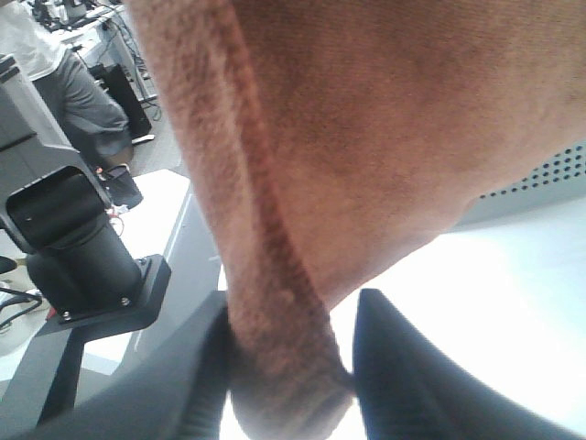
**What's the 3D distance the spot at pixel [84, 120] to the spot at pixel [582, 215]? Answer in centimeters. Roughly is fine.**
197 centimeters

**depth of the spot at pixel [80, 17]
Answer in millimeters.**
2372 millimeters

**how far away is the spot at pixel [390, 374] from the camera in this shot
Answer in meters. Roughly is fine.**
0.09 meters

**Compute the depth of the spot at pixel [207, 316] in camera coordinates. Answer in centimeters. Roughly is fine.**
10 centimeters

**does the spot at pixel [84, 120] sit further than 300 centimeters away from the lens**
no

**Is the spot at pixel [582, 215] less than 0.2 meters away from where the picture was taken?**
no

